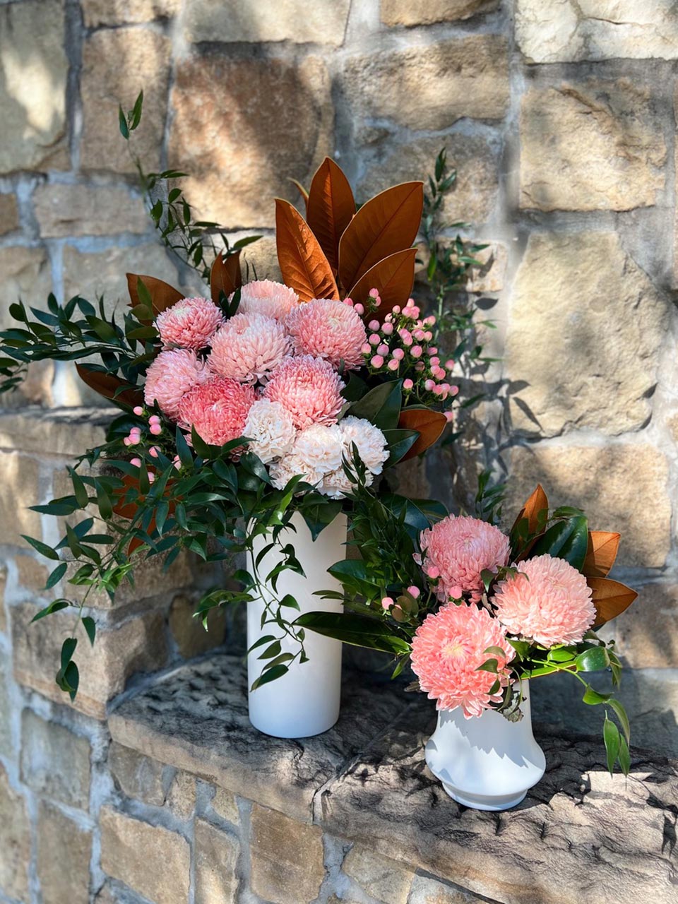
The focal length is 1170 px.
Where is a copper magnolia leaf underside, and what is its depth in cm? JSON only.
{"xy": [330, 208], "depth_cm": 132.9}
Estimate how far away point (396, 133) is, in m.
1.403
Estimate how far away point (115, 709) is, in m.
1.444
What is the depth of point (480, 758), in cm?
119.2
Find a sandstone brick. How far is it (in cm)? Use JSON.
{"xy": [582, 335], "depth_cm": 136.5}
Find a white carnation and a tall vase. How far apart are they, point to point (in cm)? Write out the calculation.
White carnation: pixel (270, 429), depth ≈ 117.3 cm
Tall vase: pixel (323, 667), depth ≈ 132.4 cm
Difference in the image plane ≈ 27.0 cm
Depth difference = 132.4 - 117.3 = 15.1 cm
Total distance = √(difference in the image plane² + depth difference²) = √(27.0² + 15.1²) = 30.9 cm
